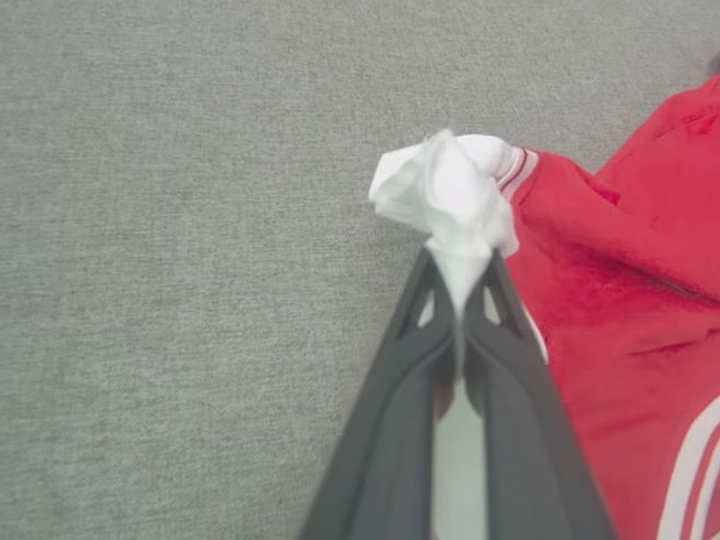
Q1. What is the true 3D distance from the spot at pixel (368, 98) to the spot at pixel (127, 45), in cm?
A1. 11.5 centimeters

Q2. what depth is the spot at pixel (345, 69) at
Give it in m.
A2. 0.275 meters

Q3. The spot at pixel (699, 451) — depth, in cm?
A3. 18.4 centimeters

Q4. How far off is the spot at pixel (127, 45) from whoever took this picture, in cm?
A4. 27.3 centimeters

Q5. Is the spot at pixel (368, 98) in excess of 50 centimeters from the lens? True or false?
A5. False

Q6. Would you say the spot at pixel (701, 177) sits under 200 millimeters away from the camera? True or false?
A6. False

